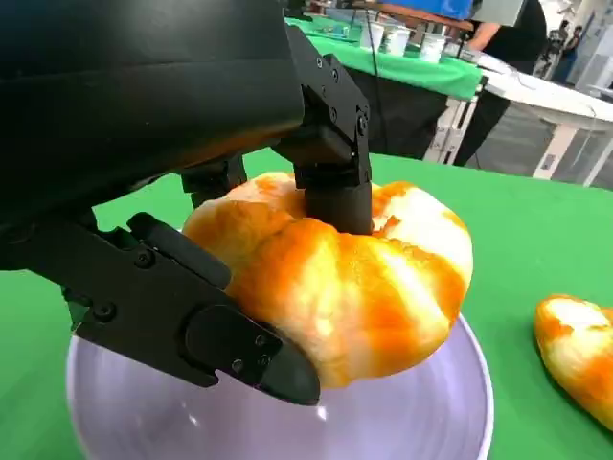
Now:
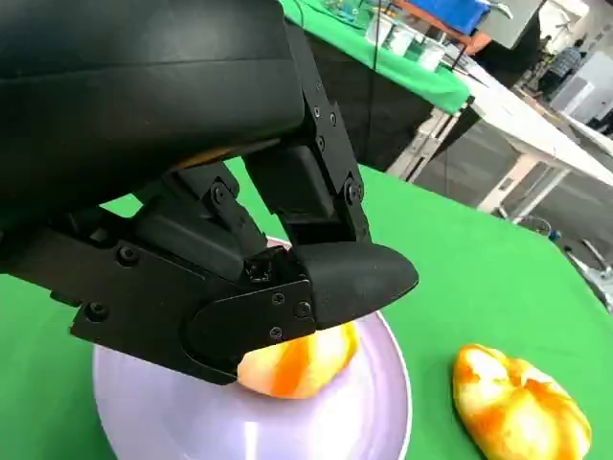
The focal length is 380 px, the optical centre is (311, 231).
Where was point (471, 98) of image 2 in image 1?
[485, 78]
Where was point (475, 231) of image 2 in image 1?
[522, 194]
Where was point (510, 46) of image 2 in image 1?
[513, 23]
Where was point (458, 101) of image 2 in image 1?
[471, 84]
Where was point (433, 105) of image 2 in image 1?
[446, 96]
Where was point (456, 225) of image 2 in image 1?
[499, 192]
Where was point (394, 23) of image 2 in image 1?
[386, 26]
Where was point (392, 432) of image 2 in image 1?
[468, 406]
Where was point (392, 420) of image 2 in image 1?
[465, 391]
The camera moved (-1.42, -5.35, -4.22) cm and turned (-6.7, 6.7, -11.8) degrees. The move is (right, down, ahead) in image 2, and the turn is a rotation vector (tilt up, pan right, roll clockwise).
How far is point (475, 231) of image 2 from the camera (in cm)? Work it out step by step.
In image 1: (522, 194)
Lens distortion: small
Corrected for the turn = (522, 194) rotated by (6.7, -6.7, 11.8) degrees = (477, 190)
Disparity in y = 190 - 231 = -41 px
Pixels from centre = 190 - 231 = -41 px
Depth = (focal length · move down - pixels from centre · move ahead) / disparity = (380 · (-5.35) - (-41) · (-4.22)) / (-41) = (-2033 - 173.02) / (-41) = -2206.02 / (-41) = 53.8 cm
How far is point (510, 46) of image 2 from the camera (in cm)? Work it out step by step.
In image 1: (513, 23)
Lens distortion: small
Corrected for the turn = (513, 23) rotated by (6.7, -6.7, 11.8) degrees = (512, 20)
Disparity in y = 20 - 46 = -26 px
Pixels from centre = 20 - 231 = -211 px
Depth = (focal length · move down - pixels from centre · move ahead) / disparity = (380 · (-5.35) - (-211) · (-4.22)) / (-26) = (-2033 - 890.42) / (-26) = -2923.42 / (-26) = 112.4 cm
